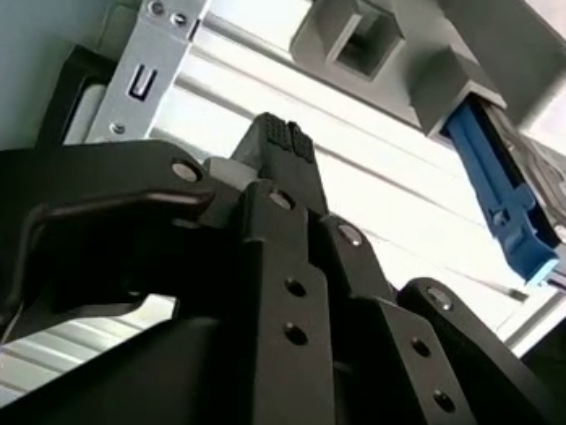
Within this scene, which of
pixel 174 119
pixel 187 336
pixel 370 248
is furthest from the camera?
pixel 174 119

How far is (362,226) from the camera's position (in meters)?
0.434

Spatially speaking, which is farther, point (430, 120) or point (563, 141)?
point (430, 120)

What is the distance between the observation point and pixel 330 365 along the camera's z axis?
0.084 metres

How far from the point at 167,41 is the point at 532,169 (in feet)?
0.597

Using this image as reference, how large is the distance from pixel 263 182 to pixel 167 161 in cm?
2.1

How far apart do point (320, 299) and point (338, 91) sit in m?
0.293

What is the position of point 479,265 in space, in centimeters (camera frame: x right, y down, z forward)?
(13.5, 3.6, 45.4)

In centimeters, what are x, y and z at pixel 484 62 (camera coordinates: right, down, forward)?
(8.7, -6.5, 28.4)

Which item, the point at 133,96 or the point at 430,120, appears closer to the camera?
the point at 133,96

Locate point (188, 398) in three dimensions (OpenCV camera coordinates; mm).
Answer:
(-11, 22, 77)

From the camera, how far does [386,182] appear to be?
41.4cm

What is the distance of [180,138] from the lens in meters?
0.392

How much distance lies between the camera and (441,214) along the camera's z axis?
0.430m

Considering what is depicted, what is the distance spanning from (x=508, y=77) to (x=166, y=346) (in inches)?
8.35

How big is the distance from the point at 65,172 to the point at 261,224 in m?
0.035

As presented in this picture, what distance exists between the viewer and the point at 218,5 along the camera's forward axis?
345mm

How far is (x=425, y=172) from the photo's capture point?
0.411 m

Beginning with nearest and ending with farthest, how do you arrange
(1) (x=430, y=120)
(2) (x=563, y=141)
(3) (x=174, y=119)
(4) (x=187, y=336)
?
(4) (x=187, y=336) → (2) (x=563, y=141) → (1) (x=430, y=120) → (3) (x=174, y=119)

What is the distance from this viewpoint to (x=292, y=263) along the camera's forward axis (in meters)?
0.102

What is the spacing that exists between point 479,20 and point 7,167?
0.881 feet

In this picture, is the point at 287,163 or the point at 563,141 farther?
the point at 563,141

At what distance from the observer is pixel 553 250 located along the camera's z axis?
0.239 m
